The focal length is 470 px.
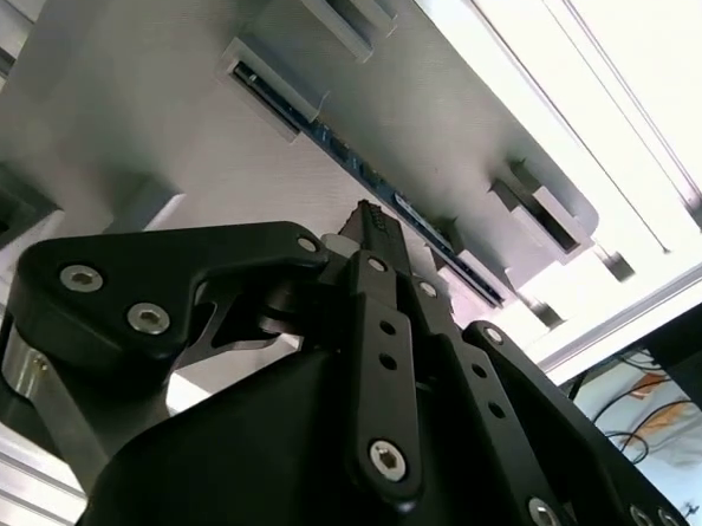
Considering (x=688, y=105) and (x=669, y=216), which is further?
(x=669, y=216)

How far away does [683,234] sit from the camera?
21.1 centimetres

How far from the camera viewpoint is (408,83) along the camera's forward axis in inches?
6.81

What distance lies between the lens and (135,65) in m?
0.170

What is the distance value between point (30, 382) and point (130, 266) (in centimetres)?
2.5

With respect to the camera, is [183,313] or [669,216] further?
[669,216]

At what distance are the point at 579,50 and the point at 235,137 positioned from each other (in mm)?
133

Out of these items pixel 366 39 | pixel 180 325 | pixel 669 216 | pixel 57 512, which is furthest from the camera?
pixel 57 512

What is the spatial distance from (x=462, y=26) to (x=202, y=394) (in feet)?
0.731

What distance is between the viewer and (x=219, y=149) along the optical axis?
18.6 centimetres

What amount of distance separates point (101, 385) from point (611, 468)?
93mm

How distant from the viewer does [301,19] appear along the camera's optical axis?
6.36 inches

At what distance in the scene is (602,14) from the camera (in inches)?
6.53

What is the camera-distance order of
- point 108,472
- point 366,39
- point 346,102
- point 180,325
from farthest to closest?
point 346,102, point 366,39, point 180,325, point 108,472

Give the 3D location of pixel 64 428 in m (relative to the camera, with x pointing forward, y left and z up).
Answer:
(0.072, 0.045, -0.026)

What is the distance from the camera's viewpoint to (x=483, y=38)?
17.0 centimetres

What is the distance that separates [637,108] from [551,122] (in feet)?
0.107

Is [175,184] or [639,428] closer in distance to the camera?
[175,184]

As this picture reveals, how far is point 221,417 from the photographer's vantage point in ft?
0.223

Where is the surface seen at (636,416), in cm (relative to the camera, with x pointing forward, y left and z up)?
(126.3, -76.5, -41.2)

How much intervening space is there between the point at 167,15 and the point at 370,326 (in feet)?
0.454

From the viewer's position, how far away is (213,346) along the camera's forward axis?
0.105 meters

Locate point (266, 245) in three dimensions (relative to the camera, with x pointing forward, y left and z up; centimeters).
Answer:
(10.9, 2.0, 0.4)
